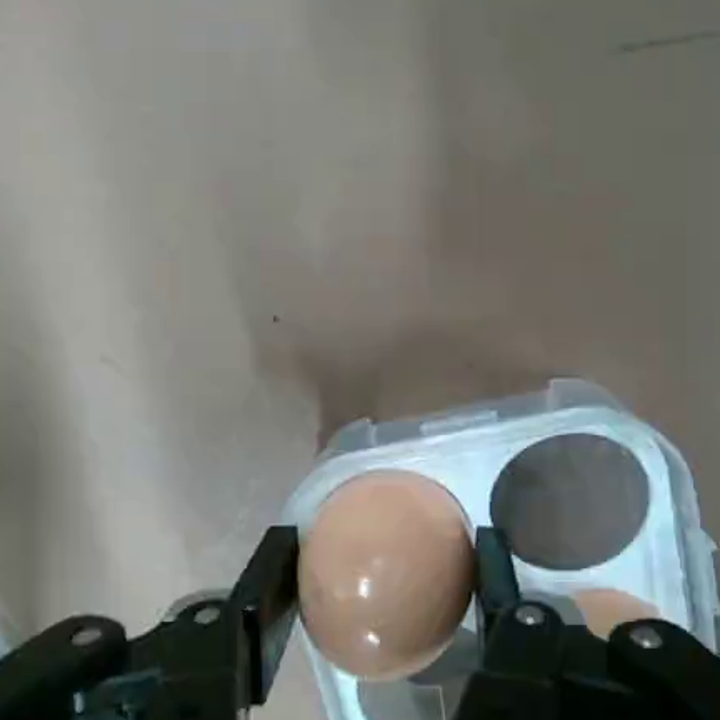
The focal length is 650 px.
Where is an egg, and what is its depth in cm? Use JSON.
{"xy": [389, 559], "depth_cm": 13.3}
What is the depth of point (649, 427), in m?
0.19
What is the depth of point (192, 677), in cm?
8.5
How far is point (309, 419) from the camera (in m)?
0.19
